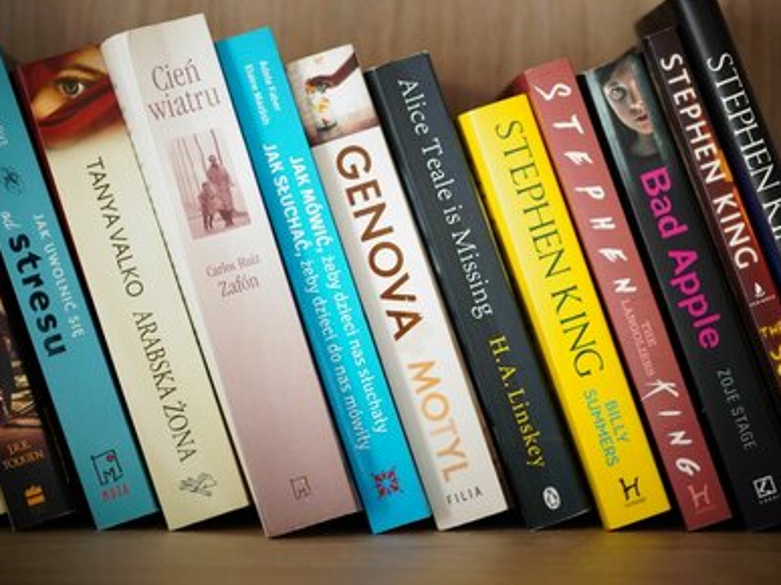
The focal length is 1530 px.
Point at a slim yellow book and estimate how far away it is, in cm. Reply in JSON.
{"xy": [564, 309], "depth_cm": 61.0}
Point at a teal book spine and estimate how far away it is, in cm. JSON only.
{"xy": [321, 283], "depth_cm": 60.6}
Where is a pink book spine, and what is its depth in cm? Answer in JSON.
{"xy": [626, 293], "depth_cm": 61.1}
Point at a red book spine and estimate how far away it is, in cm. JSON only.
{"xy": [751, 279], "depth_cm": 60.0}
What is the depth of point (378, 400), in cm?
60.6
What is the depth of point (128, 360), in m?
0.605
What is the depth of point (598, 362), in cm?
61.0
